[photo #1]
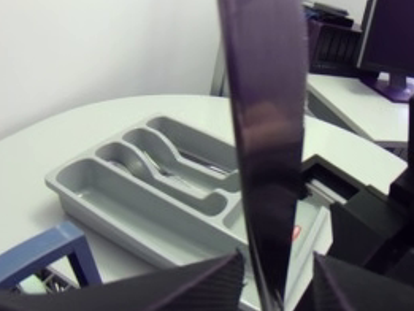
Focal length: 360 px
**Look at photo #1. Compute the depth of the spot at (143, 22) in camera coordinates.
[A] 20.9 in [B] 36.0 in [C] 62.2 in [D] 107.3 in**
B

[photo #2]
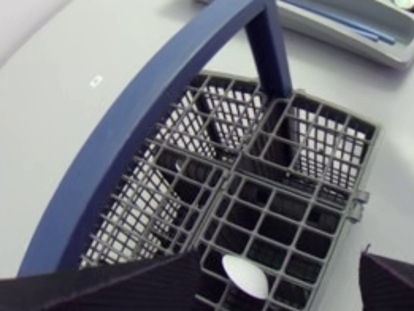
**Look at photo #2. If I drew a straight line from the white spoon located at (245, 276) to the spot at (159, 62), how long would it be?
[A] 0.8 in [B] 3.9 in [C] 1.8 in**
B

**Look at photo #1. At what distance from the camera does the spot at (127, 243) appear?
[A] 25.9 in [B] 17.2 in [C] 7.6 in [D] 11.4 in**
B

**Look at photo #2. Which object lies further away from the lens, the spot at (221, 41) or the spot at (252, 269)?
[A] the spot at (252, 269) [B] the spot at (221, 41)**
A

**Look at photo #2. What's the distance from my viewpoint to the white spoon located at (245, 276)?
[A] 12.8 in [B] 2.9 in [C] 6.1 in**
C

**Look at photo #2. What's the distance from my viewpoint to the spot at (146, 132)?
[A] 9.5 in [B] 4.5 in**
B

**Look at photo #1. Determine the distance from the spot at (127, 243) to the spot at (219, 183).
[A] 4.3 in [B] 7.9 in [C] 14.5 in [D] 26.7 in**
B

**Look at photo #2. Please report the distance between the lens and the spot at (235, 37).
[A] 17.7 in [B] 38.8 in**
A

